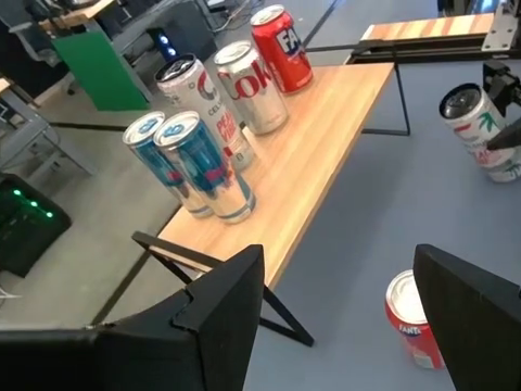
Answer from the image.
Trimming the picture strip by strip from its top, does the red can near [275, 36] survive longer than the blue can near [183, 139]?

no

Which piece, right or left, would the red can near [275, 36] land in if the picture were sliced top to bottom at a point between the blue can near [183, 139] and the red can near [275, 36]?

right

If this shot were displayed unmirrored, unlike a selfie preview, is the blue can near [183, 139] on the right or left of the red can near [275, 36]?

left

